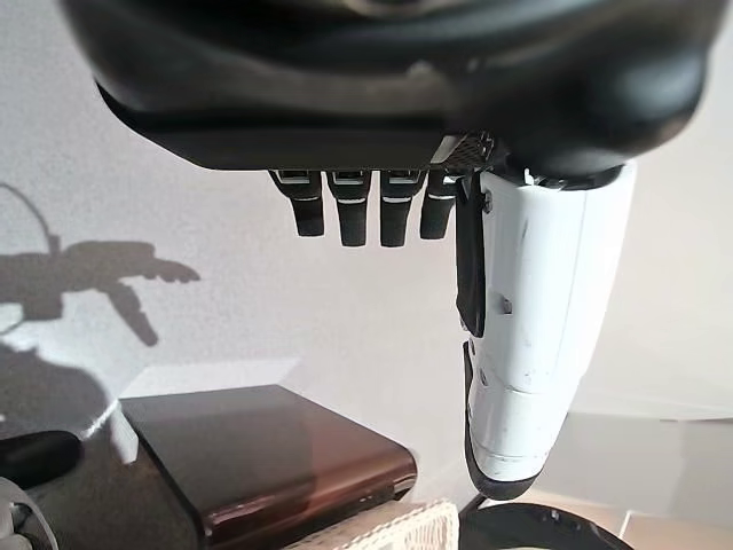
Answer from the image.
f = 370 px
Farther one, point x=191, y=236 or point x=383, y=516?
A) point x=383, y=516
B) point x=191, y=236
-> B)
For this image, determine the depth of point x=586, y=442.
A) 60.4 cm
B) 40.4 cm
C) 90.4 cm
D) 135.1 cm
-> D)
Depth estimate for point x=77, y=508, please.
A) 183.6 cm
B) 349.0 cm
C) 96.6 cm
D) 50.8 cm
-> D)
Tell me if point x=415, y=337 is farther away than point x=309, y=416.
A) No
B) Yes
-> B)
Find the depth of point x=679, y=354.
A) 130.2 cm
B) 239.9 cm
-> A)
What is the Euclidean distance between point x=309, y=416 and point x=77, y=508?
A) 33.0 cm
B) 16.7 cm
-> A)
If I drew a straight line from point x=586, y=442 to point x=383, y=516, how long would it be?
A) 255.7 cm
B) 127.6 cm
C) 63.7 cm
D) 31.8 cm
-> B)
